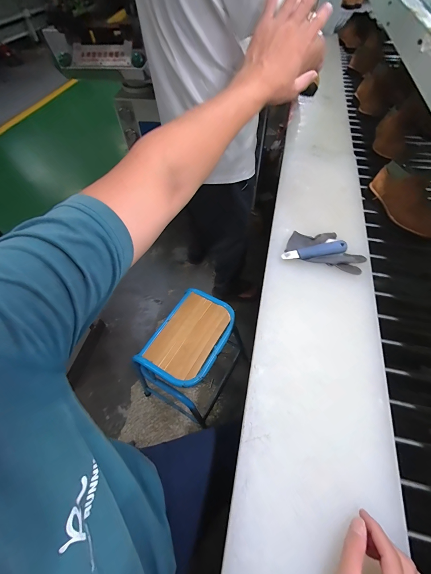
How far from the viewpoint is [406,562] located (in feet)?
0.970

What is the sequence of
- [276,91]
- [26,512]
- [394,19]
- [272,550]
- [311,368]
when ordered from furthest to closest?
[394,19]
[311,368]
[276,91]
[272,550]
[26,512]

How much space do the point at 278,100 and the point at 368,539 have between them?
662 millimetres

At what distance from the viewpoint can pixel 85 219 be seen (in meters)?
0.216

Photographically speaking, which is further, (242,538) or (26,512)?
(242,538)

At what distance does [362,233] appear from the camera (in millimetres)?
671

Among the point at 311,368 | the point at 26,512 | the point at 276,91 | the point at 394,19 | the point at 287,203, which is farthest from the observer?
the point at 394,19

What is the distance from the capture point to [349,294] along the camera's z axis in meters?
0.553

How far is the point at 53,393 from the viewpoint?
0.197 m

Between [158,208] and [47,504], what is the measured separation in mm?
267

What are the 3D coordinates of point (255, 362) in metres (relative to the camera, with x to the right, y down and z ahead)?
(0.077, 0.146, 0.478)

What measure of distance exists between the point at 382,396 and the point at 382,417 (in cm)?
3.6

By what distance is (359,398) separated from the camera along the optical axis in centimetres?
43.6

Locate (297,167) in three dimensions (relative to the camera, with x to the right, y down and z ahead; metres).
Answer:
(0.276, -0.402, 0.831)

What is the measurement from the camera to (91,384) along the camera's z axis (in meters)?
1.164

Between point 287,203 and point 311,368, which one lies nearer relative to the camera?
point 311,368

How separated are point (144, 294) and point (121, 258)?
4.176ft

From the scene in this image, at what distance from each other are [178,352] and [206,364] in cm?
9.8

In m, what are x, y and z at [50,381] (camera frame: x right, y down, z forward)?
(-0.131, 0.075, 0.197)

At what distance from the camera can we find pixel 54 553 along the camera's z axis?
174 mm

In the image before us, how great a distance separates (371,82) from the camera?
1.112 m

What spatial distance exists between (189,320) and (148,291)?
0.708 metres
